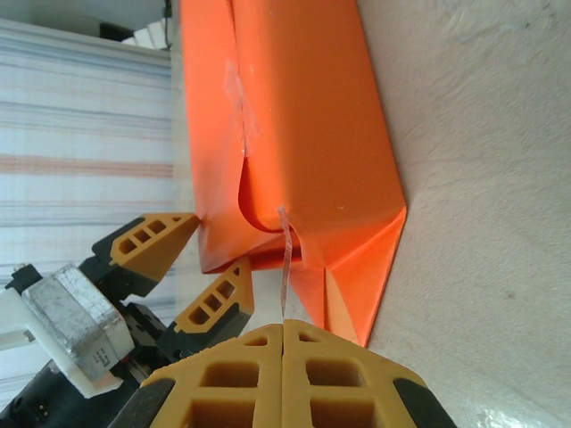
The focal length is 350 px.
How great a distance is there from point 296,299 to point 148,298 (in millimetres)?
576

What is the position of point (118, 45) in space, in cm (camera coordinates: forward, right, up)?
(73.7, -34.9, 35.3)

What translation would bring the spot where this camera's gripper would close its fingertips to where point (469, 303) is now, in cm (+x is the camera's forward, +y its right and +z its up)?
(5.3, 7.8, -0.5)

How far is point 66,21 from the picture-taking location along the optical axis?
2846 millimetres

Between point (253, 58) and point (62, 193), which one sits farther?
point (62, 193)

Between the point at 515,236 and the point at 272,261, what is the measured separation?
6.08 inches

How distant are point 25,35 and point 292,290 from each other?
74.0 cm

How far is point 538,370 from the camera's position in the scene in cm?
12.4

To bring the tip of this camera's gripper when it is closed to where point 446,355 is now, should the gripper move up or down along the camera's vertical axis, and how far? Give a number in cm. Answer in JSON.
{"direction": "down", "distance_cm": 3.1}

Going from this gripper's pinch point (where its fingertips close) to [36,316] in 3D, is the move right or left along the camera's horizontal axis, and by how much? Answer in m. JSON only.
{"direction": "left", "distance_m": 0.105}

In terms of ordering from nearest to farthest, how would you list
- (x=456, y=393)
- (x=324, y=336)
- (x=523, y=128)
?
(x=324, y=336), (x=523, y=128), (x=456, y=393)

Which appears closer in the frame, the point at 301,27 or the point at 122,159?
the point at 301,27

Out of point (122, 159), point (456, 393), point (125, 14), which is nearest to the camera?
point (456, 393)

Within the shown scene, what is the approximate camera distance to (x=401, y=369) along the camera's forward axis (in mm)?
67

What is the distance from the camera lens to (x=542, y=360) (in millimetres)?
123

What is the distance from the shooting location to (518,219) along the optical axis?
0.129m

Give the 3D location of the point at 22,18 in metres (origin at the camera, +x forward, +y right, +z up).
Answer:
(2.766, -2.064, 1.533)

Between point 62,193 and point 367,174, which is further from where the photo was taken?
point 62,193

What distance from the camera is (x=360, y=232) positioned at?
6.90 inches

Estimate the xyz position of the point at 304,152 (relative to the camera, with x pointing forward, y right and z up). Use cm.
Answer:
(15.3, 0.9, 2.6)

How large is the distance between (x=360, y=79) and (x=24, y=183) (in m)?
0.722

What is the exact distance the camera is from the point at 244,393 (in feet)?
0.197

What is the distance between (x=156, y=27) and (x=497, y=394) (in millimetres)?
3095

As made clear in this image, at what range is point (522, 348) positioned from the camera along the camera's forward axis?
0.422 ft

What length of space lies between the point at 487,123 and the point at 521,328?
0.261ft

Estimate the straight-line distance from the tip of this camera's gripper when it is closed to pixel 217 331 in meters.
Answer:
0.124

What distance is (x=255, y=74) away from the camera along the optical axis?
16.4 centimetres
